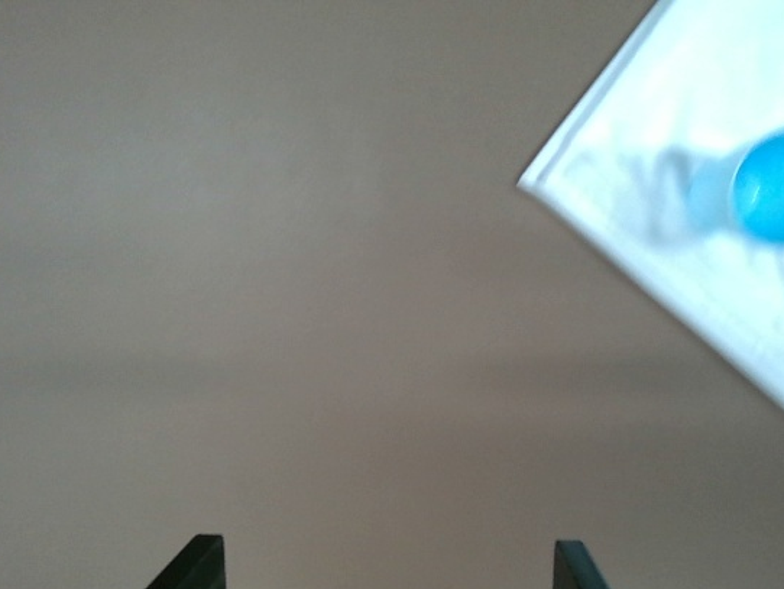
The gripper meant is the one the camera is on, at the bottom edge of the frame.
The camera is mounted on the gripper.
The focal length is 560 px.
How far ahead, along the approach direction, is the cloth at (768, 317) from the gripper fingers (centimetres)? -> Roughly 28.8 cm.
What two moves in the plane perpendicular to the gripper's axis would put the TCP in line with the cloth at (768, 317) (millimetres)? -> 284 mm right, 66 mm up.
